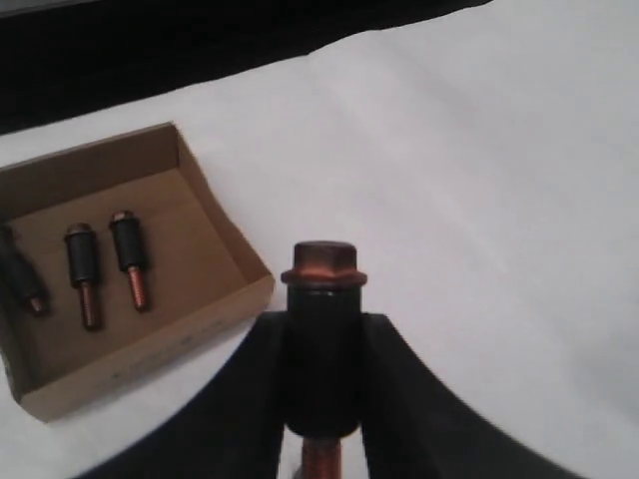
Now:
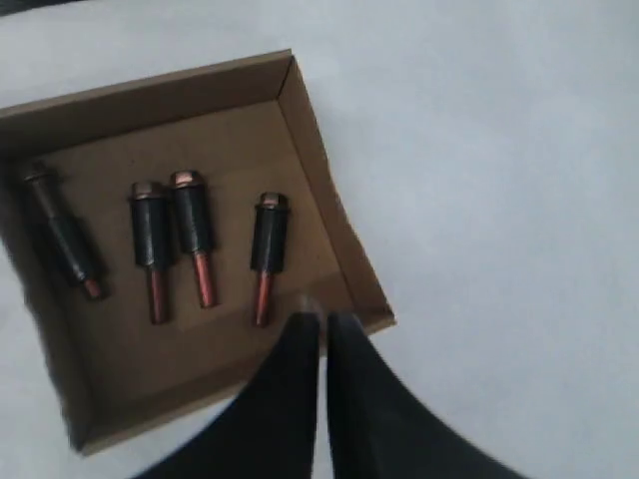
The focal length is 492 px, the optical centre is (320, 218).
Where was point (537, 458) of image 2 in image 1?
hidden
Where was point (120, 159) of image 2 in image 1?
[59, 220]
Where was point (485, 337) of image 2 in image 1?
hidden
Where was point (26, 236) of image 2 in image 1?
out of view
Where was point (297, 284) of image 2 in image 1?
[206, 288]
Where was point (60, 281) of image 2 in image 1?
[13, 305]
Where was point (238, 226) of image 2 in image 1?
[154, 252]
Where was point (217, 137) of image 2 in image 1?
[133, 197]
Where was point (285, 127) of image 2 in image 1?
[185, 185]
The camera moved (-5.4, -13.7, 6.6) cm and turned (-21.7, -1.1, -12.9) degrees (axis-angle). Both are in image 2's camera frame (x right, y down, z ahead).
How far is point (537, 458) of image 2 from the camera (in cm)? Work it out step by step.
Match in image 1: hidden, so can't triangulate
Depth ≈ 30.2 cm
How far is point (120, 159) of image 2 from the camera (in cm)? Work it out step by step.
Match in image 1: (59, 220)
Lens distortion: small
Without the rotation = (59, 220) rotated by (21.7, 1.1, 12.9) degrees = (75, -38)
Parallax in y = -38 - 159 = -197 px
Pixels from centre = -38 - 218 = -256 px
Depth = (focal length · move down - pixels from centre · move ahead) / parallax = (492 · (-13.7) - (-256) · 6.6) / (-197) = (-6740.4 - (-1689.6)) / (-197) = -5050.8 / (-197) = 25.6 cm
